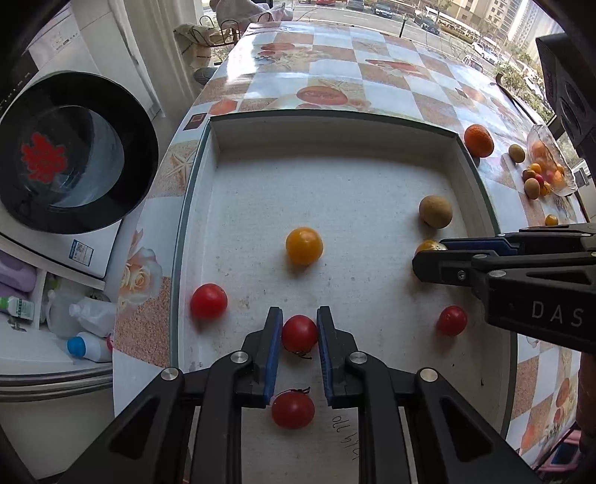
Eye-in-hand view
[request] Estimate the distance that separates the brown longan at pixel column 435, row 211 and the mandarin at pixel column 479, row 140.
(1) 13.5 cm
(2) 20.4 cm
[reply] (1) 13.5 cm
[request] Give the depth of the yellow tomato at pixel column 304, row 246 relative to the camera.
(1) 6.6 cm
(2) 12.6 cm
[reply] (2) 12.6 cm
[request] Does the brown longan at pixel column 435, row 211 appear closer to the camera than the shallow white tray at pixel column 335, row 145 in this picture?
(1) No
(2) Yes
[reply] (2) Yes
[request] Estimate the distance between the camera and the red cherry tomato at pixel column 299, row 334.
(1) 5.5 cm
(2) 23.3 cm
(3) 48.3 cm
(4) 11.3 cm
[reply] (4) 11.3 cm
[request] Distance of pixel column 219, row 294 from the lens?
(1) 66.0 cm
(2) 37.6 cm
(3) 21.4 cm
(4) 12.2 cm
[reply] (4) 12.2 cm
